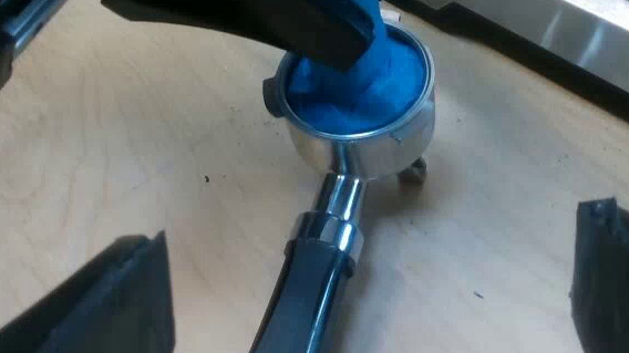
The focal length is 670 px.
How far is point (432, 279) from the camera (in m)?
0.26
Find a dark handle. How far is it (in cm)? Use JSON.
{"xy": [298, 321], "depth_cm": 20.8}
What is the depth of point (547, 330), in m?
0.24
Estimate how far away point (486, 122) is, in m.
0.31
